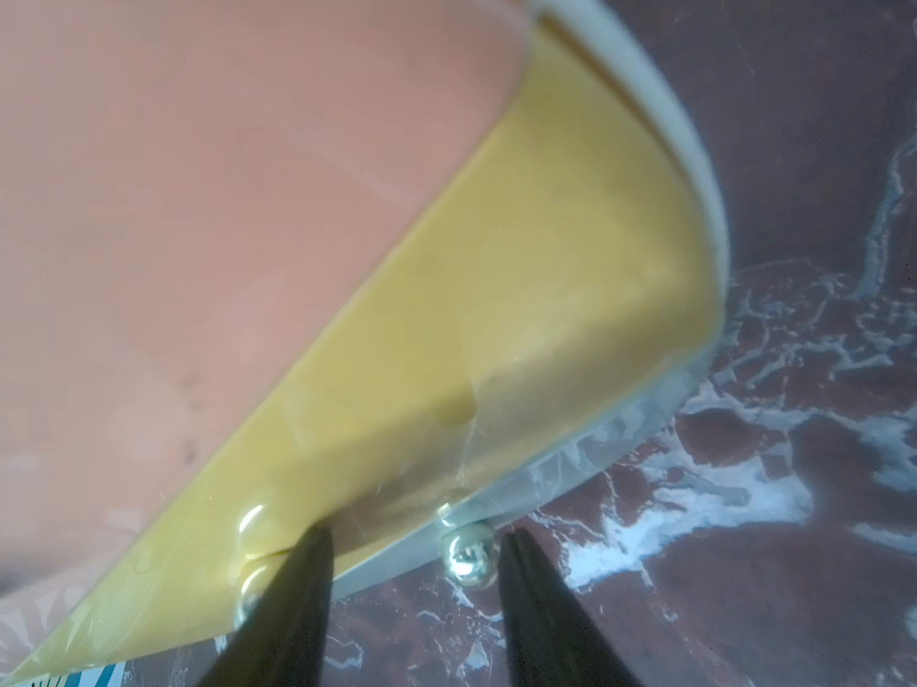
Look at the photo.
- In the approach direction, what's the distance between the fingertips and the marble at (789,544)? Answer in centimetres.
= 3.2
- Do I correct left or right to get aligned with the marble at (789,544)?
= right
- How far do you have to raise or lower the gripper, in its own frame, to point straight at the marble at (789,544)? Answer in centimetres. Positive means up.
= -4.1
